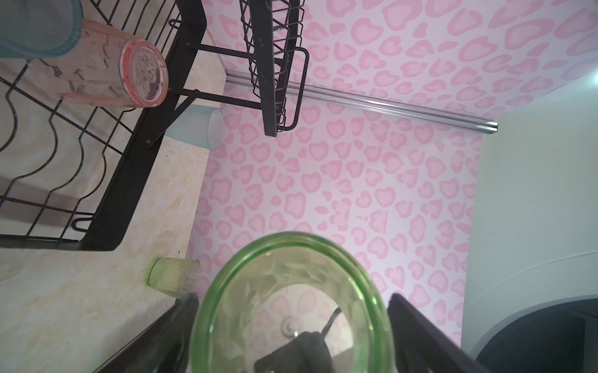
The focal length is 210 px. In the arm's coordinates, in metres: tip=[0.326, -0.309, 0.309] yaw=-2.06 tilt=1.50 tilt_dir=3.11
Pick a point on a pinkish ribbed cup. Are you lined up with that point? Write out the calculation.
Pinkish ribbed cup: pixel (106, 64)
Where the gripper would land if it went straight down: (289, 307)
Gap right in the image ≈ 0.129 m (as if seen from straight overhead; perspective puts the point's pixel left of the landing spot)
Gap up in the image ≈ -0.106 m (as if seen from straight overhead; perspective puts the point's pixel above the landing spot)
Image right, in the arm's axes = (cos(yaw), sin(yaw)) = (cos(-2.06), sin(-2.06)) = (-0.470, -0.883)
Image up, in the arm's axes = (-sin(yaw), cos(yaw)) = (0.883, -0.470)
Move = gap right × image right + gap up × image up = 0.129 × (-0.470, -0.883) + (-0.106) × (0.883, -0.470) = (-0.154, -0.064) m
Target = tip + move = (0.326, -0.309) + (-0.154, -0.064) = (0.172, -0.373) m
Length of the move = √((-0.154)² + (-0.064)²) = 0.167 m
Lined up (within 0.02 m)? 0.167 ≥ 0.02, so no
